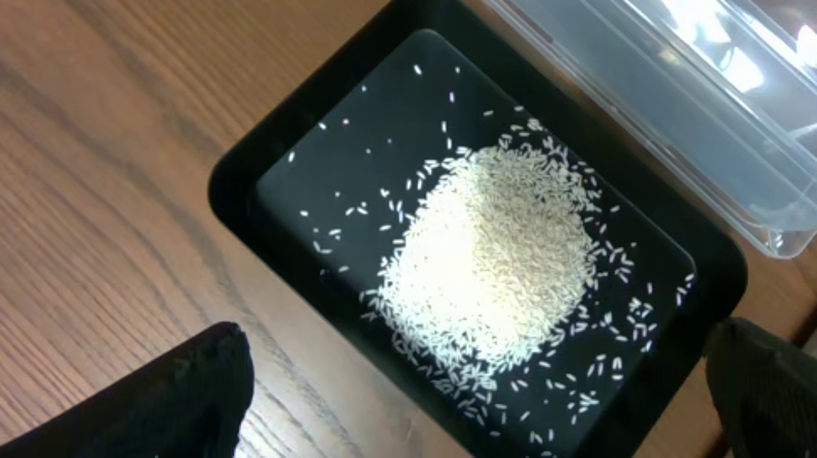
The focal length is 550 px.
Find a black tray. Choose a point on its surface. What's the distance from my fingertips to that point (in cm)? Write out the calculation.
Where the fingertips would meet: pixel (471, 349), depth ≈ 9.5 cm
Black tray: pixel (368, 90), depth ≈ 35.5 cm
Forward = object depth - fingertip depth = 35.5 - 9.5 = 26.0 cm
Right of the fingertips ≈ -6.9 cm
Down from the fingertips ≈ -7.6 cm
Total distance = √(forward² + right² + down²) = √(26.0² + (-6.9)² + (-7.6)²) = 28.0 cm
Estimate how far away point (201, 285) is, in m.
0.319
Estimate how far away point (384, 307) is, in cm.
32.5
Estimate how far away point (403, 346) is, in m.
0.322
